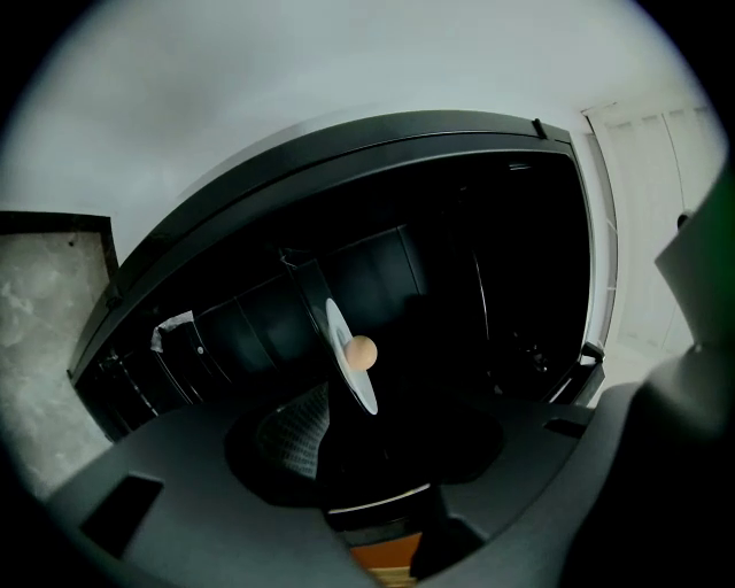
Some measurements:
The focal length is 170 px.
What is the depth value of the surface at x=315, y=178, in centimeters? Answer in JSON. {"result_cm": 7.4}
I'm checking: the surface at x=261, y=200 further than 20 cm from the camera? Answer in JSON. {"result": false}
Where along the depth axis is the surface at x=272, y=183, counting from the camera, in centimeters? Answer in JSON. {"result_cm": 7.0}
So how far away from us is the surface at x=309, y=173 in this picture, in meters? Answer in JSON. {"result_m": 0.073}
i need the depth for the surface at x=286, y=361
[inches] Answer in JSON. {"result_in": 16.5}
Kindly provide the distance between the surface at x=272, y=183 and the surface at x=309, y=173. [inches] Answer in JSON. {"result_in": 0.7}
